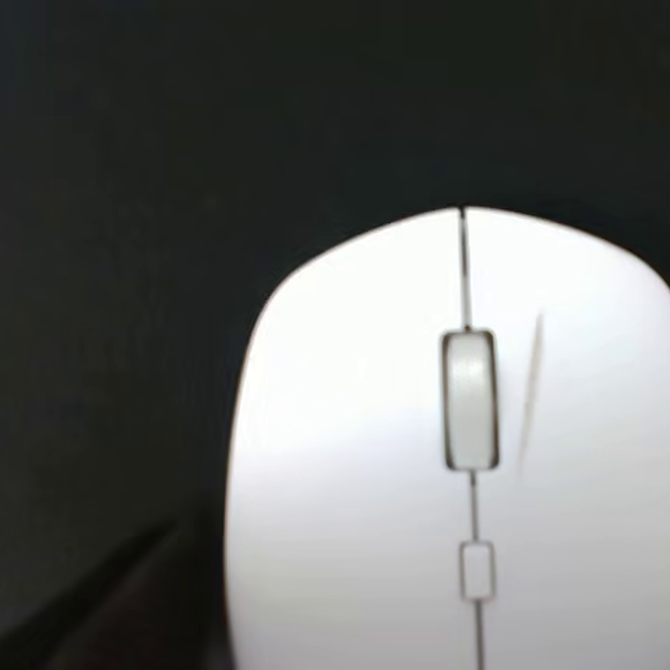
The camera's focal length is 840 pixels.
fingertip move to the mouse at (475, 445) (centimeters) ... left by 0.1, then up by 2.7, then back by 1.6
